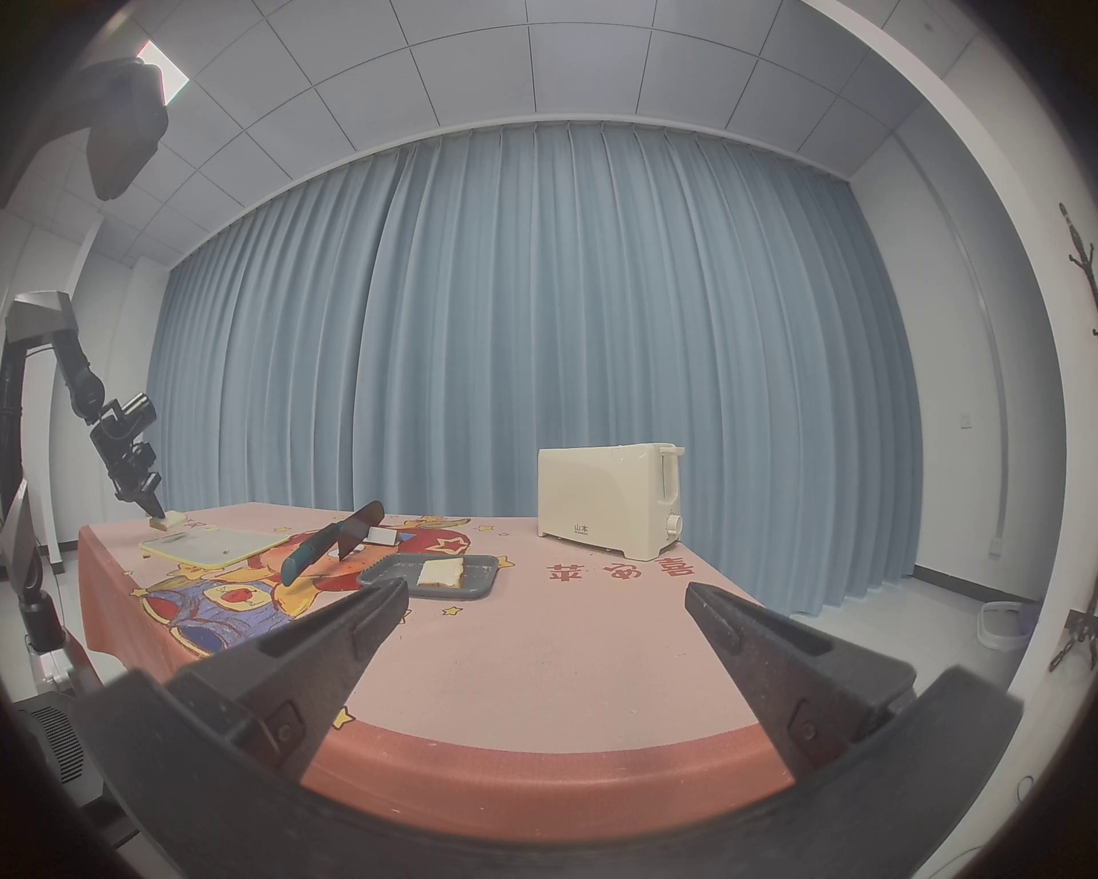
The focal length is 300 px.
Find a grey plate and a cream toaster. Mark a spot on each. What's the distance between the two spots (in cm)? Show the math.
Grey plate: pixel (406, 566), depth ≈ 36.2 cm
Cream toaster: pixel (600, 495), depth ≈ 43.0 cm
Gap across the image ≈ 28.2 cm
Depth gap = 43.0 - 36.2 = 6.8 cm
Distance = √(gap across the image² + depth gap²) = √(28.2² + 6.8²) = 29.0 cm
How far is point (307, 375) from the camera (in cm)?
127.2
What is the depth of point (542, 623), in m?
0.243
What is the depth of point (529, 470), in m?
1.185
